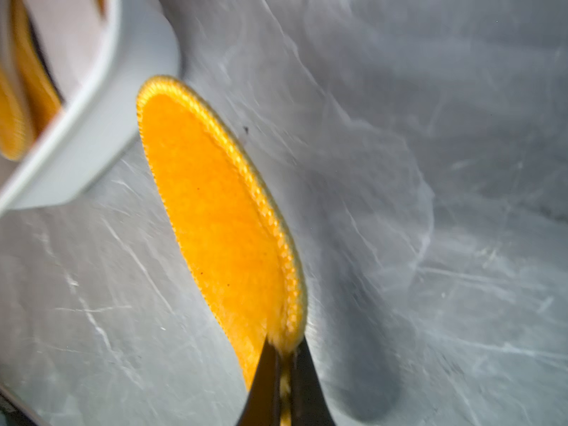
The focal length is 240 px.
camera range to the spot at 63,219 - 28.4 cm
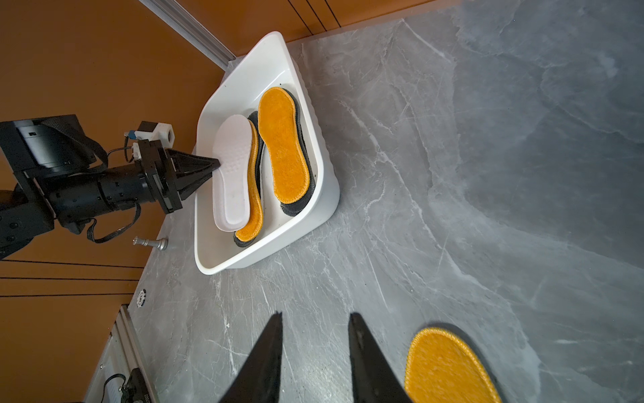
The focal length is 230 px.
camera range to the spot at 199,37 - 62.1 cm
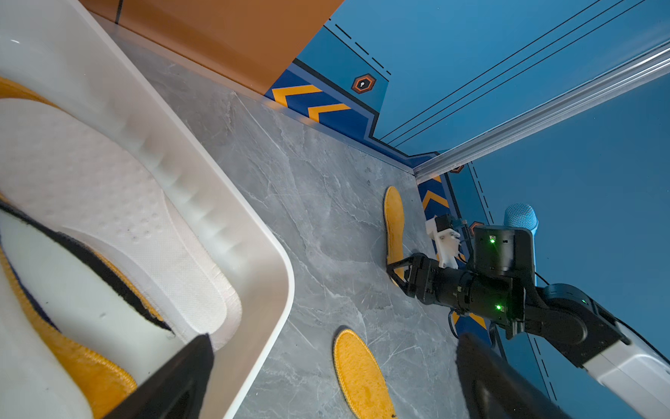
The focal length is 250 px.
camera range to the spot at 238,68 - 39.4 cm
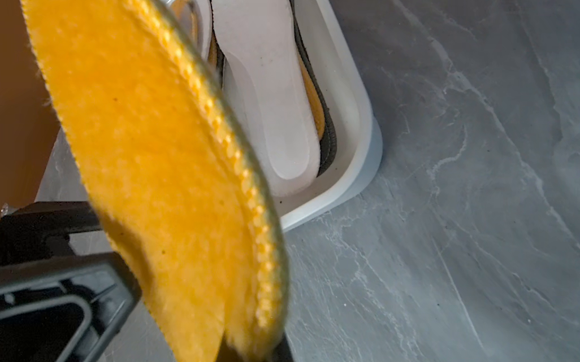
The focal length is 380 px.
camera range to the spot at 381,219 - 30.4 cm
